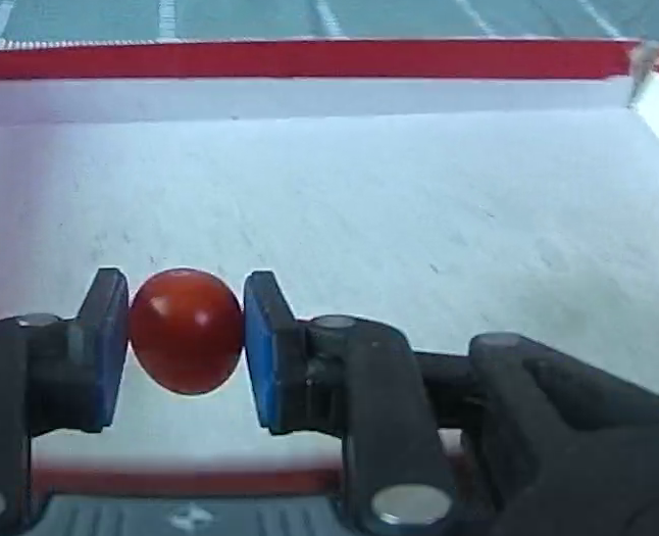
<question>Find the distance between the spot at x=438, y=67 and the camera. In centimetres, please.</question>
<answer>Close to 32.5 centimetres.</answer>
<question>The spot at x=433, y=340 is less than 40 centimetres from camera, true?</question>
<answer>Yes.</answer>
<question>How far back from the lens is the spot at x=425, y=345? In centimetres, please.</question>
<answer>About 24.0 centimetres from the camera.</answer>
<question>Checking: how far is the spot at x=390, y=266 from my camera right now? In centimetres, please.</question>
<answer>The depth is 26.4 centimetres.</answer>
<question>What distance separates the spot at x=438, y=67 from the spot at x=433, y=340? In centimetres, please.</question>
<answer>Best guess: 13.9 centimetres.</answer>
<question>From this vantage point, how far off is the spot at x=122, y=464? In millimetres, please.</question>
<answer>Looks like 188 millimetres.</answer>
